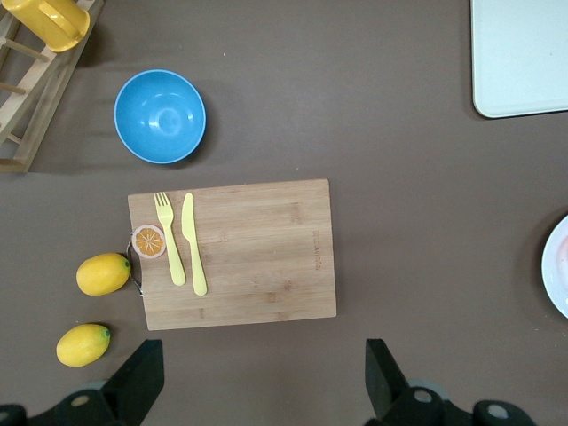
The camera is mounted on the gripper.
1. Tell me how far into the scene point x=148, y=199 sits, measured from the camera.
Somewhere near 22.1 inches.
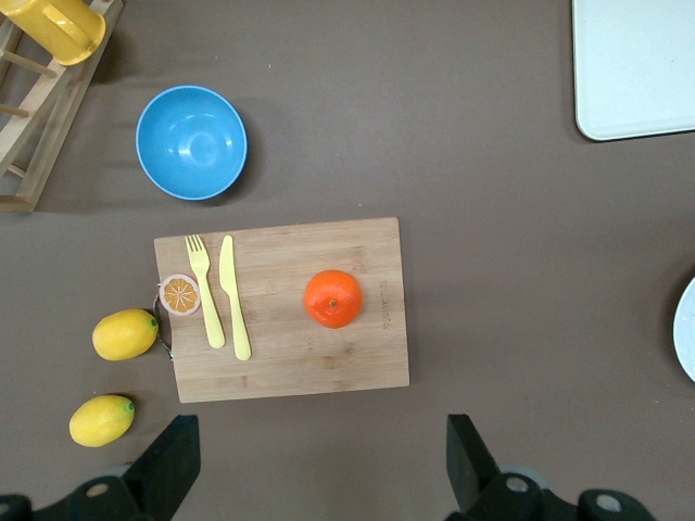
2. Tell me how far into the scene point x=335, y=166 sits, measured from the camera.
Somewhere near 22.2 inches.
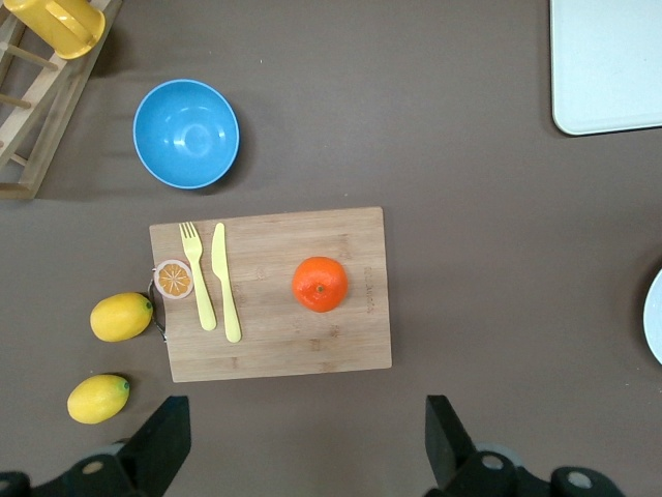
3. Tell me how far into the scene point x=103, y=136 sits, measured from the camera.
Somewhere near 22.0 inches.
